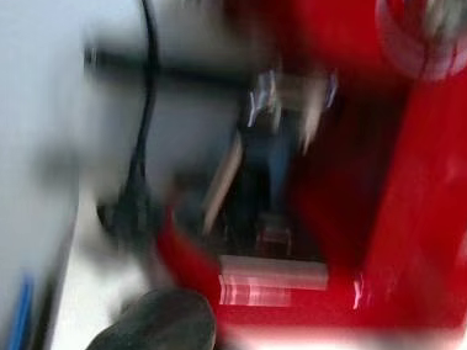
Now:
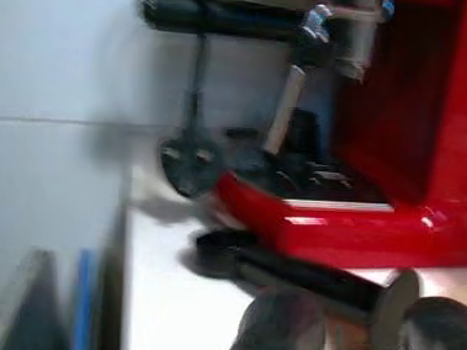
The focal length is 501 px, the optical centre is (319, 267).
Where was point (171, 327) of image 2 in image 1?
out of view
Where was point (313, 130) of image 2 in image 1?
[264, 177]
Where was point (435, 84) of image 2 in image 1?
[377, 162]
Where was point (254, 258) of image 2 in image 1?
hidden
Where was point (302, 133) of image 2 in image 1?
[252, 181]
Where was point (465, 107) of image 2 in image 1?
[403, 190]
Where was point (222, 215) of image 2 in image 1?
[159, 265]
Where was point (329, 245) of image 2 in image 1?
[258, 315]
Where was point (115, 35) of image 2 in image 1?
[67, 66]
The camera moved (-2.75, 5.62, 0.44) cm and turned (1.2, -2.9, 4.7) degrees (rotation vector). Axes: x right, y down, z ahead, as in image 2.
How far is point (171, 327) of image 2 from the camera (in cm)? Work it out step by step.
In image 1: out of view, so can't triangulate
Depth by eye ≈ 26.4 cm
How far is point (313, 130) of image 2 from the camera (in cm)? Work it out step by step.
In image 1: (264, 177)
Lens distortion: small
Corrected for the turn = (264, 177) rotated by (-1.2, 2.9, -4.7) degrees = (283, 192)
Shift in y = 192 - 130 = 62 px
Pixels from centre = 192 - 267 = -75 px
Depth = (focal length * move down - pixels from centre * move ahead) / shift = (501 * 5.62 - (-75) * 0.44) / 62 = (2815.62 - (-33)) / 62 = 2848.62 / 62 = 45.9 cm
